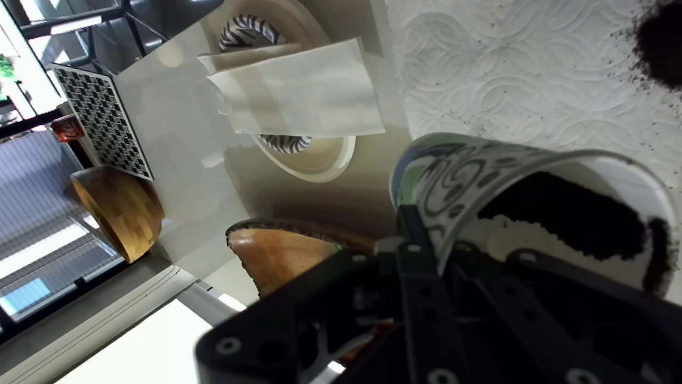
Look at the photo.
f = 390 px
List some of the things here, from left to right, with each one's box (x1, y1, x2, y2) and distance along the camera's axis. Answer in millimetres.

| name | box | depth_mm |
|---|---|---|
| red can | [51, 114, 84, 142] | 1038 |
| brown wooden bowl | [71, 166, 165, 262] | 1028 |
| white napkin | [197, 43, 302, 76] | 461 |
| white napkin | [208, 39, 385, 138] | 343 |
| zebra print bowl | [219, 14, 312, 154] | 393 |
| brown wooden bowl | [226, 218, 375, 365] | 671 |
| white paper towel | [386, 0, 682, 202] | 246 |
| coffee grounds | [478, 172, 646, 261] | 159 |
| coffee grounds | [643, 218, 675, 292] | 145 |

